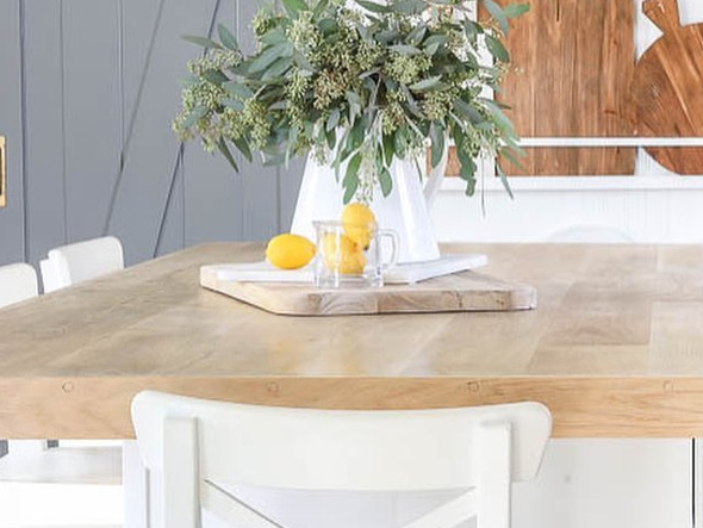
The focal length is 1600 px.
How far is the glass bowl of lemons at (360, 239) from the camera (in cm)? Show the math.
Edge pixels: (355, 201), (355, 285)
Actual span: about 12.8 cm
Apparent span = 285 - 201 = 84 px
Distance from the camera = focal length * actual span / apparent span = 1600 * 12.8 / 84 = 243.8 cm
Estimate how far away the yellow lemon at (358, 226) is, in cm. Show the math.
Edge pixels: (364, 203), (364, 250)
Actual span: about 7.3 cm
Apparent span = 250 - 203 = 47 px
Distance from the camera = focal length * actual span / apparent span = 1600 * 7.3 / 47 = 248.5 cm
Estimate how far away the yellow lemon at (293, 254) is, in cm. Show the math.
Edge pixels: (265, 253), (315, 253)
Actual span: about 8.1 cm
Apparent span = 315 - 265 = 50 px
Distance from the camera = focal length * actual span / apparent span = 1600 * 8.1 / 50 = 259.2 cm
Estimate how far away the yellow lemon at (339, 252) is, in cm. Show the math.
Edge pixels: (319, 255), (366, 255)
Actual span: about 7.2 cm
Apparent span = 366 - 319 = 47 px
Distance from the camera = focal length * actual span / apparent span = 1600 * 7.2 / 47 = 245.1 cm
